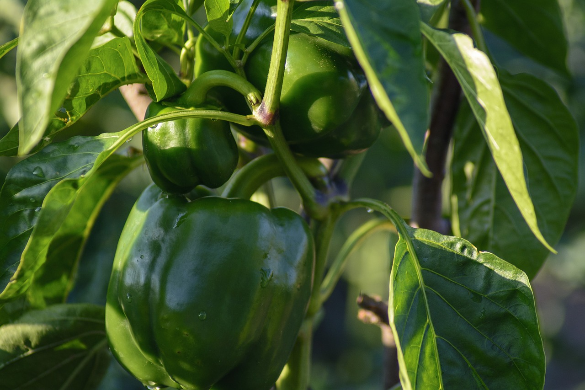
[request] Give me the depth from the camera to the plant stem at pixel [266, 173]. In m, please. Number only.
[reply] 0.425
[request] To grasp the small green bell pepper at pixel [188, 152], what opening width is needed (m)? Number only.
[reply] 0.041
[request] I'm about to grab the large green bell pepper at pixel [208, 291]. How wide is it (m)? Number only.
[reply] 0.098
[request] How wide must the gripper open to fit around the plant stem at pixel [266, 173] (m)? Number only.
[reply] 0.012
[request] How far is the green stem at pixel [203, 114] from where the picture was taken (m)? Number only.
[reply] 0.360
